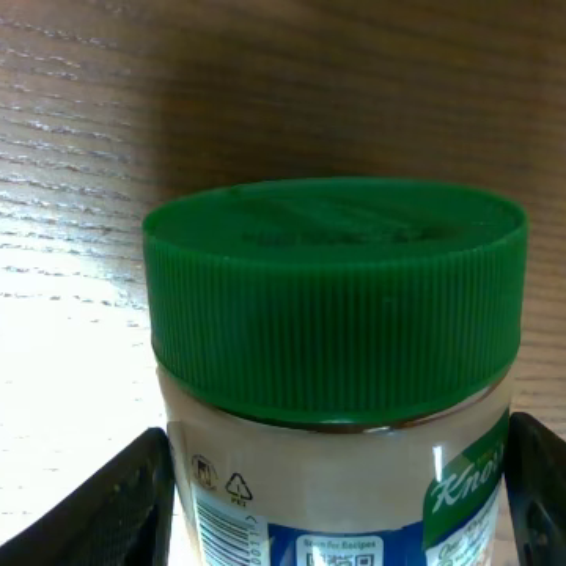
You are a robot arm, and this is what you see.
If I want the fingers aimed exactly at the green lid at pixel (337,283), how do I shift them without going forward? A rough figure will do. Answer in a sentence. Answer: Slide 0 cm right and 4 cm up.
